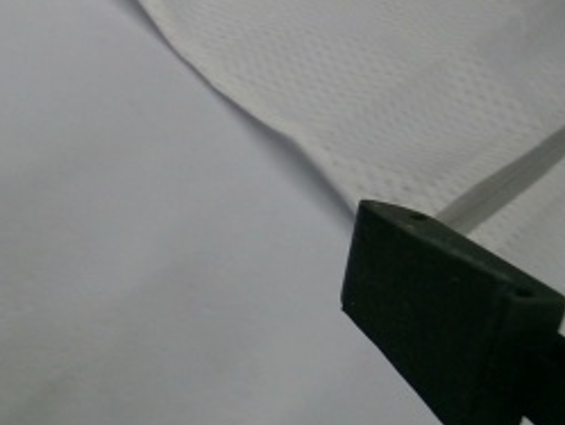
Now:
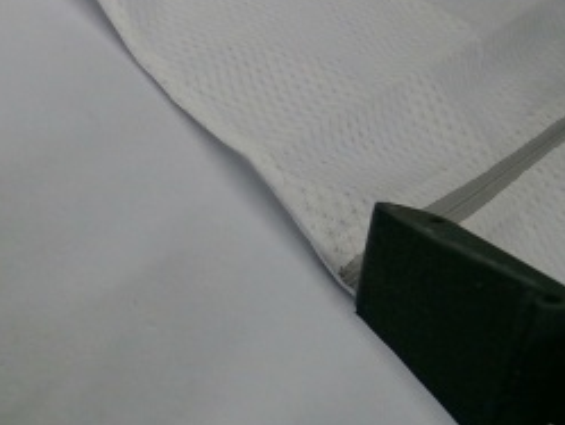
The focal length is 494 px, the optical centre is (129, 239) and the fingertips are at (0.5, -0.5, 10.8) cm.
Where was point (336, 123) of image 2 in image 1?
[380, 103]
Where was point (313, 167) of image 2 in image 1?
[359, 147]
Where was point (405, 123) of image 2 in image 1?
[449, 100]
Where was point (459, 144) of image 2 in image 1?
[508, 119]
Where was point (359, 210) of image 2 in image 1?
[411, 187]
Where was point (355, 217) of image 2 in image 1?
[407, 194]
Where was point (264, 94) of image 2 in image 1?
[304, 77]
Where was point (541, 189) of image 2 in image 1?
out of view
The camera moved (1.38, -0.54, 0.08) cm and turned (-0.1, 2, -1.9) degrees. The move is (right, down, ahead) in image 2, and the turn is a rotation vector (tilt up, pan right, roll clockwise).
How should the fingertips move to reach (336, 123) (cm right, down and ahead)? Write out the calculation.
Match in image 1: (380, 103)
Lens distortion: small
Corrected for the turn = (380, 103) rotated by (0.1, -2, 1.9) degrees = (363, 112)
Shift in x = 363 - 336 = 27 px
Pixels from centre = 363 - 129 = 234 px
Depth = (focal length × move right - pixels from centre × move ahead) / shift = (494 × 1.38 - 234 × 0.08) / 27 = (681.72 - 18.72) / 27 = 663 / 27 = 24.6 cm
Right of the camera = (x - centre x) × depth / focal length = (336 - 129) × 24.6 / 494 = 10.3 cm
Down from the camera = (y - centre y) × depth / focal length = (123 - 239) × 24.6 / 494 = -5.8 cm
Offset = (right, down, depth) - fingertips = (10.3, -5.8, 24.6) - (0.5, -0.5, 10.8) = (9.8, -5.3, 13.8) cm
Is that point where the fingertips would close? no
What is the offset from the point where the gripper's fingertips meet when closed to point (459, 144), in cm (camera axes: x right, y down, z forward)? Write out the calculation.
Match in image 1: (508, 119)
Lens distortion: small
Corrected for the turn = (508, 119) rotated by (0.1, -2, 1.9) degrees = (485, 133)
Shift in x = 485 - 459 = 26 px
Pixels from centre = 485 - 129 = 356 px
Depth = (focal length × move right - pixels from centre × move ahead) / shift = (494 × 1.38 - 356 × 0.08) / 26 = (681.72 - 28.48) / 26 = 653.24 / 26 = 25.1 cm
Right of the camera ≈ 16.9 cm
Down from the camera ≈ -4.9 cm
Offset = (right, down, depth) - fingertips = (16.9, -4.9, 25.1) - (0.5, -0.5, 10.8) = (16.4, -4.4, 14.3) cm
Is that point where the fingertips would close? no
